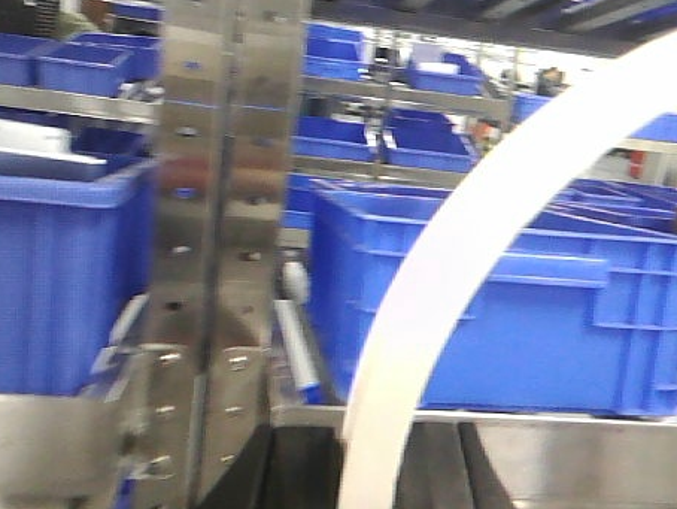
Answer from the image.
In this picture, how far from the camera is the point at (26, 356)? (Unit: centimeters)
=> Maybe 52.0cm.
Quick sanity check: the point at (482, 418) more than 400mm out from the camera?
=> yep
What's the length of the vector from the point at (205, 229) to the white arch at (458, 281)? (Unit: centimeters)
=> Around 51.9cm.
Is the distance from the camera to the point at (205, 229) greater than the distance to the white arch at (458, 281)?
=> yep
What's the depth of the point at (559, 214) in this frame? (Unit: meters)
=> About 0.881m.
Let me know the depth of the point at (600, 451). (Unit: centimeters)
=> Somewhere near 61.6cm.
